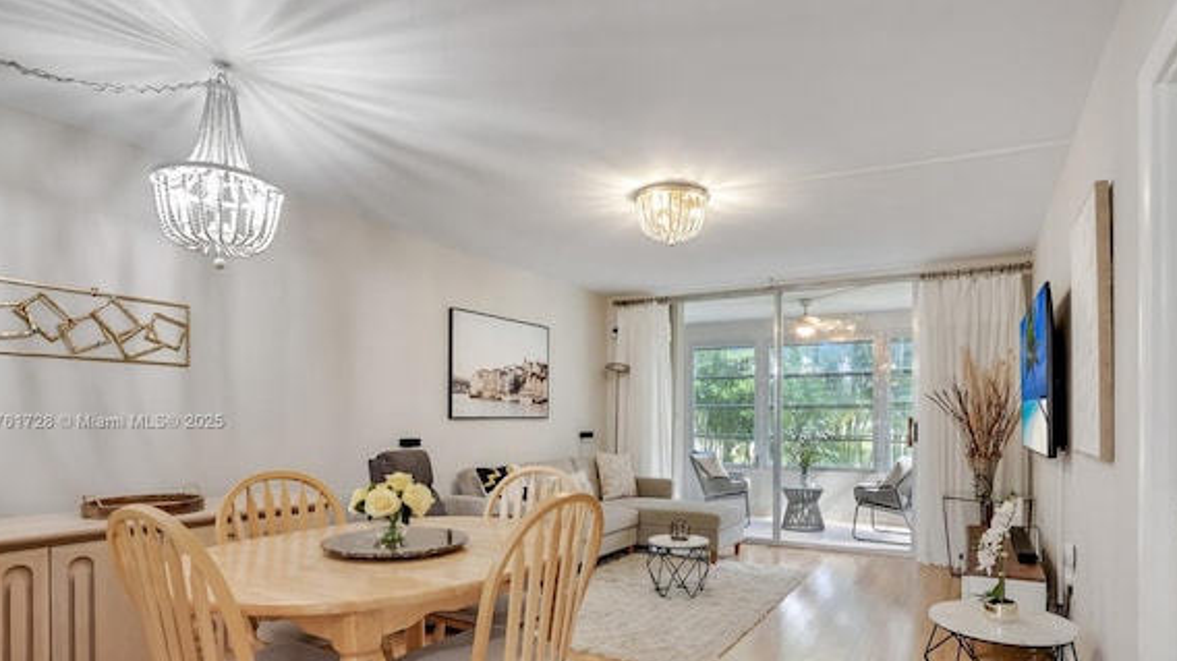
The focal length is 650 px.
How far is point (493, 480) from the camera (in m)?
4.85
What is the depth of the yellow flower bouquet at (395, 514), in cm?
206.4
